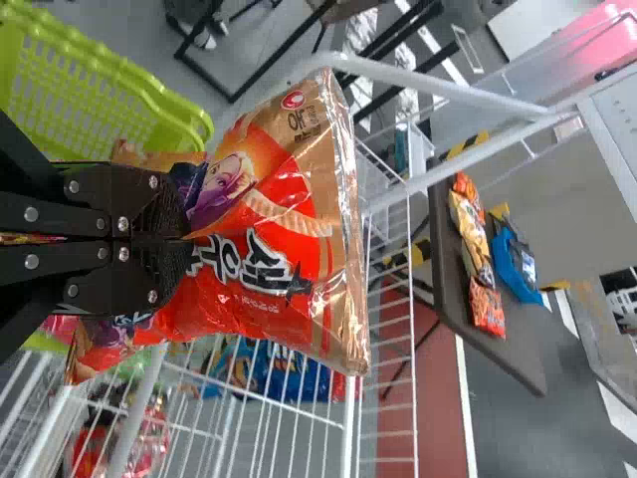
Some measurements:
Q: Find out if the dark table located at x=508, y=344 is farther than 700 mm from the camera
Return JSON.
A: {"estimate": true}
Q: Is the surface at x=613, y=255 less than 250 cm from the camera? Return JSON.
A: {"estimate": true}
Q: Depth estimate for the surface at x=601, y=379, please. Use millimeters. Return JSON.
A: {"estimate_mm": 4981}
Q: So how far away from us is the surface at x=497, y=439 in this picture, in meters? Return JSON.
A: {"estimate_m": 2.581}
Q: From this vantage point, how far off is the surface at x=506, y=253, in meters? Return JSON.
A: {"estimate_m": 1.582}
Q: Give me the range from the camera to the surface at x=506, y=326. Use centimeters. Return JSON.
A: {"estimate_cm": 144.9}
